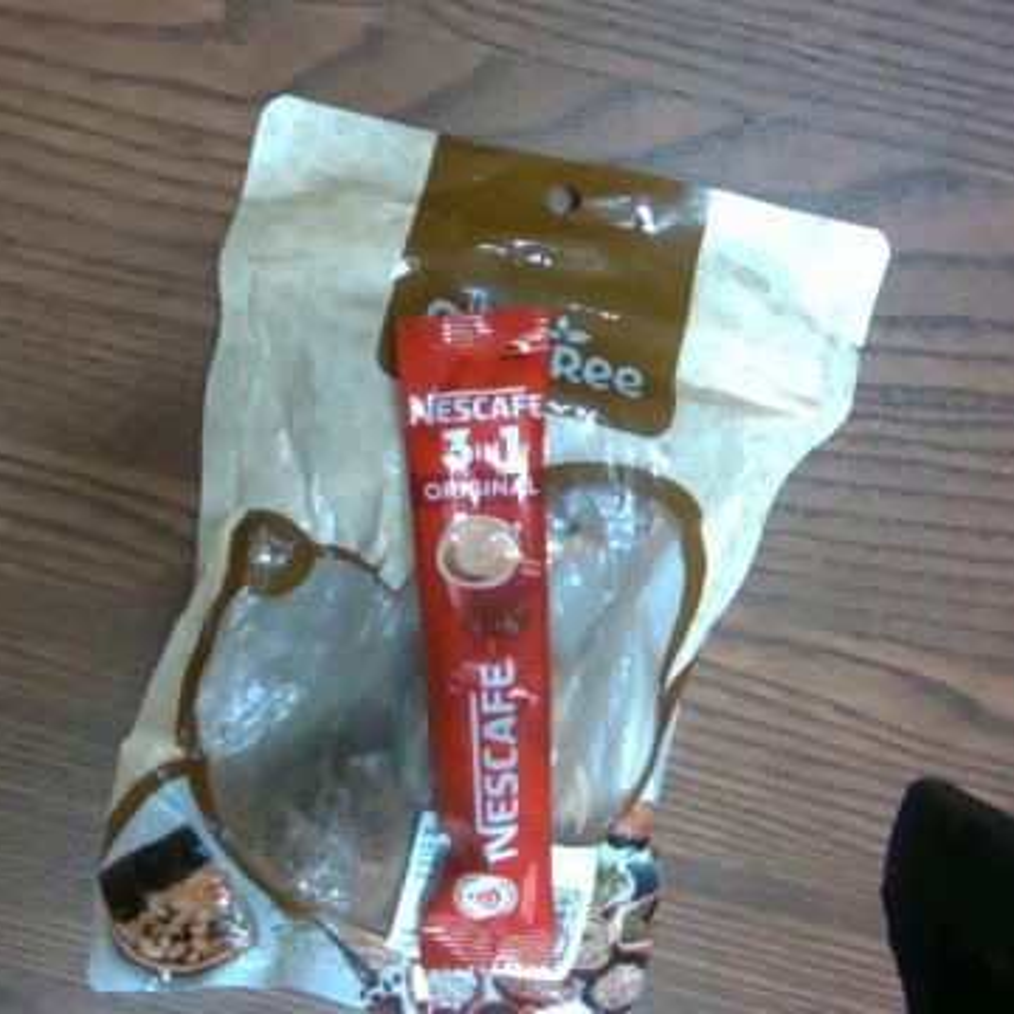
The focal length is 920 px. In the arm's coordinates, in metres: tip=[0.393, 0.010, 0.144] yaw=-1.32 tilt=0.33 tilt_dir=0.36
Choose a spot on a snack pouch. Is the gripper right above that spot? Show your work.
Snack pouch: at (699, 291)
Spot straight below the gripper: (401, 585)
Gap right in the picture ≈ 0.070 m
Gap up in the picture ≈ 0.069 m
Picture right, in the arm's axes = (cos(yaw), sin(yaw)) = (cos(-1.32), sin(-1.32)) = (0.248, -0.969)
Picture up, in the arm's axes = (-sin(yaw), cos(yaw)) = (0.969, 0.248)
Move = gap right × picture right + gap up × picture up = 0.070 × (0.248, -0.969) + 0.069 × (0.969, 0.248) = (0.084, -0.051) m
Goal = tip + move = (0.393, 0.010) + (0.084, -0.051) = (0.477, -0.041) m
Distance to move = √(0.084² + (-0.051)²) = 0.098 m
Lined up (within 0.02 m)? 0.098 ≥ 0.02, so no
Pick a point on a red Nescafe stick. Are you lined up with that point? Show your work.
Red Nescafe stick: at (474, 361)
Spot straight below the gripper: (401, 585)
Gap right in the picture ≈ 0.015 m
Gap up in the picture ≈ 0.051 m
Picture right, in the arm's axes = (cos(yaw), sin(yaw)) = (cos(-1.32), sin(-1.32)) = (0.248, -0.969)
Picture up, in the arm's axes = (-sin(yaw), cos(yaw)) = (0.969, 0.248)
Move = gap right × picture right + gap up × picture up = 0.015 × (0.248, -0.969) + 0.051 × (0.969, 0.248) = (0.053, -0.002) m
Goal = tip + move = (0.393, 0.010) + (0.053, -0.002) = (0.446, 0.008) m
Distance to move = √(0.053² + (-0.002)²) = 0.053 m
Lined up (within 0.02 m)? 0.053 ≥ 0.02, so no
